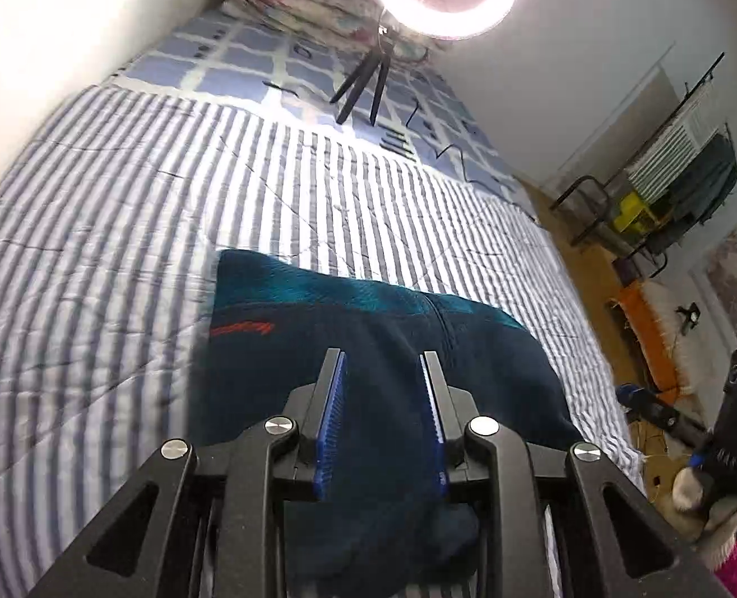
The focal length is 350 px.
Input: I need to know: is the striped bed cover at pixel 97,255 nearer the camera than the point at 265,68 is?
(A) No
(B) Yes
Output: (B) Yes
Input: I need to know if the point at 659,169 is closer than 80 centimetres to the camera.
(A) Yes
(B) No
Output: (B) No
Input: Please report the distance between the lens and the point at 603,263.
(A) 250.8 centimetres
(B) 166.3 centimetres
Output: (B) 166.3 centimetres
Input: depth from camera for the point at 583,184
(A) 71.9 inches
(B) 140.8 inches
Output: (A) 71.9 inches
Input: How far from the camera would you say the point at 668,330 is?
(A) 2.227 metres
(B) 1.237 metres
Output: (B) 1.237 metres
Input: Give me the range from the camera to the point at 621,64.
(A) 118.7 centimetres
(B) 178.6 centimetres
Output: (A) 118.7 centimetres
